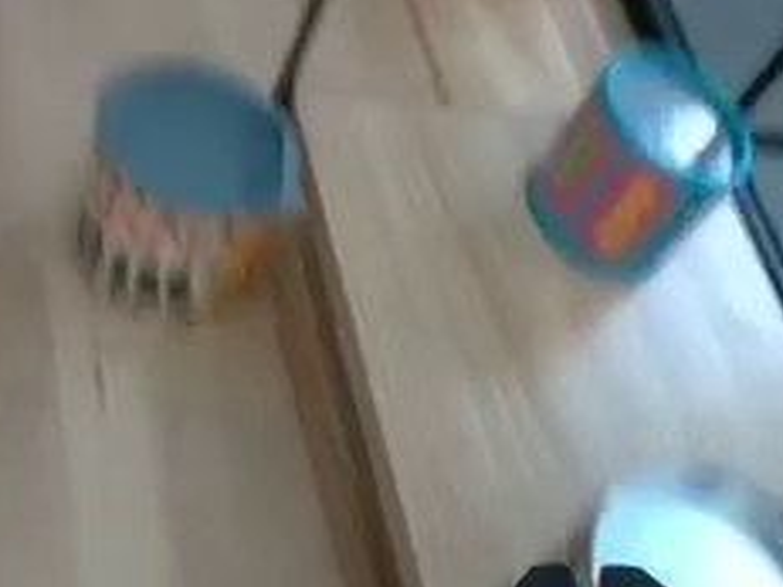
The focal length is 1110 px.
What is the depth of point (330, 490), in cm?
36.9
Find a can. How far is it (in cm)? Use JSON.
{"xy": [652, 154], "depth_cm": 37.3}
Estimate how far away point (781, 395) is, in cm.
42.9
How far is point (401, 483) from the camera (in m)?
0.331
